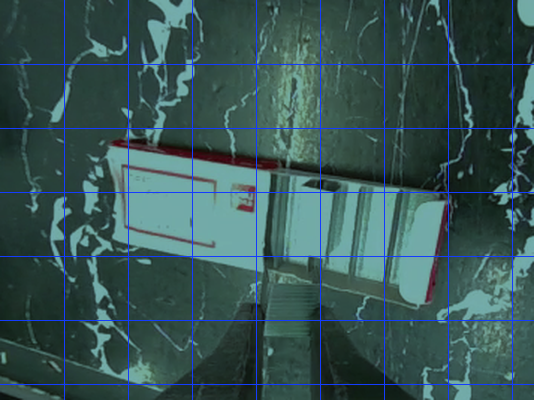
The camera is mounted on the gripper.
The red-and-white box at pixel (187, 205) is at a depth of 9 in.
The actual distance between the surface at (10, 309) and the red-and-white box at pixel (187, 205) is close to 5 in.
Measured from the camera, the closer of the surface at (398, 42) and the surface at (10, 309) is the surface at (398, 42).
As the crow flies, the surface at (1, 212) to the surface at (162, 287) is 3 in.
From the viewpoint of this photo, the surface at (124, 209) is 9 in away.
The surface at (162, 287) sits 10 in from the camera.
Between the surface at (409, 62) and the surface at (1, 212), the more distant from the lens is the surface at (1, 212).
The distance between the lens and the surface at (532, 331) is 8 in.
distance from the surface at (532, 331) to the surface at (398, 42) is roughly 4 in
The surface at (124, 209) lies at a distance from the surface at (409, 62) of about 5 in.
